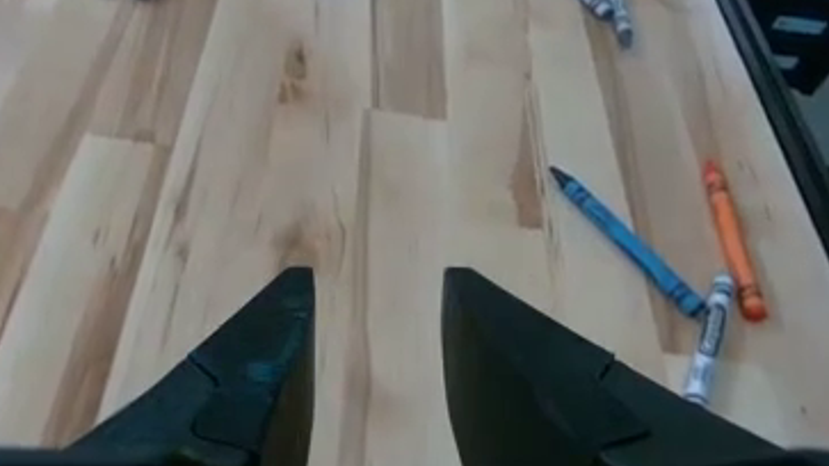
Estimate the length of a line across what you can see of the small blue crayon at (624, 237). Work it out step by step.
Actual size ≈ 9.1 cm
Edges: (554, 167), (698, 311)
Size in pixels = √((698 - 554)² + (311 - 167)²) = 204 px
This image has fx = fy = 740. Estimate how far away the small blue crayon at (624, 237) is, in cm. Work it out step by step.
Distance = focal length · actual size / size in pixels = 740 · 9.1 / 204 = 33.0 cm
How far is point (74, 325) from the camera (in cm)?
29.0
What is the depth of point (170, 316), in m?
0.296
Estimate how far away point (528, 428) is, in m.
0.073
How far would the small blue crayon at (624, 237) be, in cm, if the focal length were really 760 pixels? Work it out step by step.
Distance = focal length · actual size / size in pixels = 760 · 9.1 / 204 = 33.9 cm
